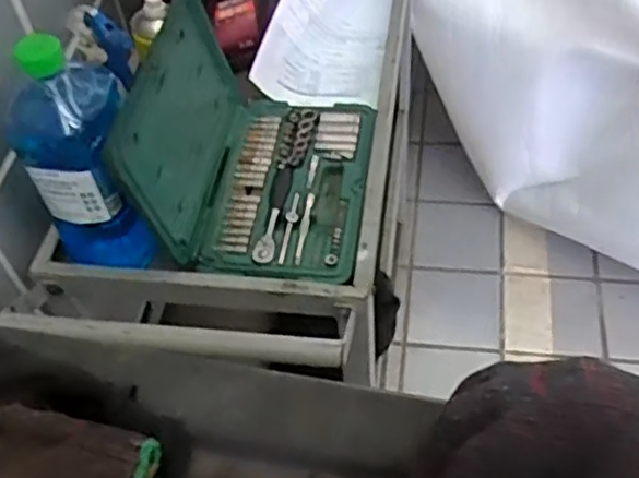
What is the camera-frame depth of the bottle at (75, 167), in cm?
73.1
